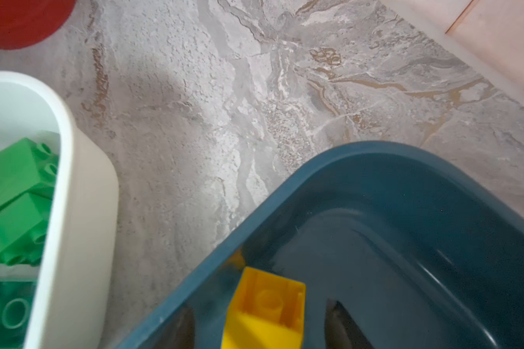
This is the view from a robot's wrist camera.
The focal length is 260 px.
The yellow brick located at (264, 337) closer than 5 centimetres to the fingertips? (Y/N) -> Y
